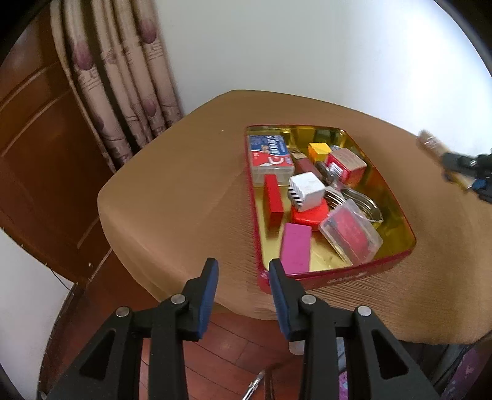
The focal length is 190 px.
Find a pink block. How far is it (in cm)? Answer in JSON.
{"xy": [295, 249], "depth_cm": 19.4}
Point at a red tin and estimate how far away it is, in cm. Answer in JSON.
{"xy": [307, 282], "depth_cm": 15.6}
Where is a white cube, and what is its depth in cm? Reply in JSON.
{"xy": [306, 191], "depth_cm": 20.2}
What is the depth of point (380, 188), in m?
0.217
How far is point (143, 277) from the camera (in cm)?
50.3
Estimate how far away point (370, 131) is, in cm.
38.1
